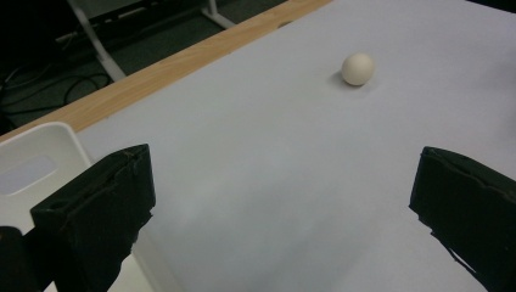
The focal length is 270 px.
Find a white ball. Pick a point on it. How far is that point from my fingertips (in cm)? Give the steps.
Where the fingertips would meet: pixel (280, 163), depth ≈ 11.4 cm
White ball: pixel (357, 71), depth ≈ 32.4 cm
Ahead = object depth - fingertip depth = 32.4 - 11.4 = 21.0 cm
Right of the fingertips ≈ 11.2 cm
Down from the fingertips ≈ -10.0 cm
Straight-line distance = sqrt(ahead^2 + right^2 + down^2) = sqrt(21.0^2 + 11.2^2 + (-10.0)^2) = 25.8 cm
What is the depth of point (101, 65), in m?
1.559
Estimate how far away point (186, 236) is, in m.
0.234
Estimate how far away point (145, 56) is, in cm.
158.1
